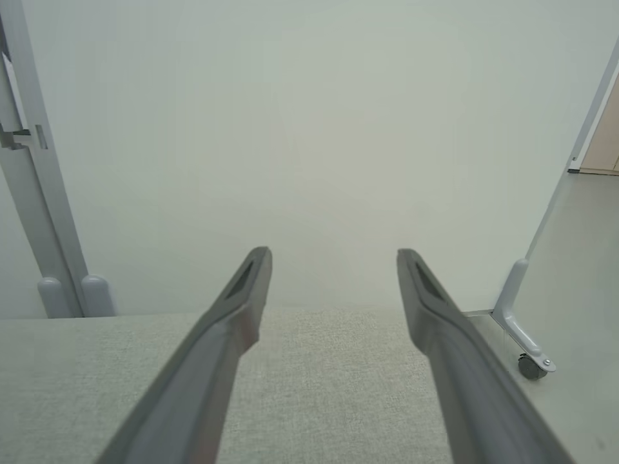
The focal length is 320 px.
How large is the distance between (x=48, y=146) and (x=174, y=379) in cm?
56.4

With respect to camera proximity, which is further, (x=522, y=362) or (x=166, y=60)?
(x=522, y=362)

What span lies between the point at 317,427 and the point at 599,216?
2.388 meters

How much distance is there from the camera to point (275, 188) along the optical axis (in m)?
0.562

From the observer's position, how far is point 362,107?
1.728 ft

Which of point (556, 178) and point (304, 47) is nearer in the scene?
point (304, 47)

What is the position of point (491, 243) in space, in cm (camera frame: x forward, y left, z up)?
(72.4, -42.7, -2.8)

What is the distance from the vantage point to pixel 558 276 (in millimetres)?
1243

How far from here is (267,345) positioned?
30.7 cm

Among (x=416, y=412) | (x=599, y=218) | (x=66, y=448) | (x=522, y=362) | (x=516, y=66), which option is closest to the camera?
(x=66, y=448)

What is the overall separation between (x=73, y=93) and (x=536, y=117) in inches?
30.94

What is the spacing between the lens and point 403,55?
1.638 ft

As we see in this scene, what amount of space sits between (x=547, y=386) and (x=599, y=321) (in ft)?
1.441

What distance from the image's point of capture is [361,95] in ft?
1.694

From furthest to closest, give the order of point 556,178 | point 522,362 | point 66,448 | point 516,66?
point 522,362 > point 556,178 > point 516,66 > point 66,448

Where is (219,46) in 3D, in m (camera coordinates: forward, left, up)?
(0.449, 0.127, 0.263)

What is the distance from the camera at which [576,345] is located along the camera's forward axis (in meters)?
0.916

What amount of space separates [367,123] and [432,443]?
462 millimetres

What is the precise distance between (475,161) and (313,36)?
1.268 feet

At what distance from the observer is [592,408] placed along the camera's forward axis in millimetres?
732

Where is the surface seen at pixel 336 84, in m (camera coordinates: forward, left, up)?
(0.502, -0.044, 0.236)

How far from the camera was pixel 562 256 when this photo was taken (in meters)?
1.388
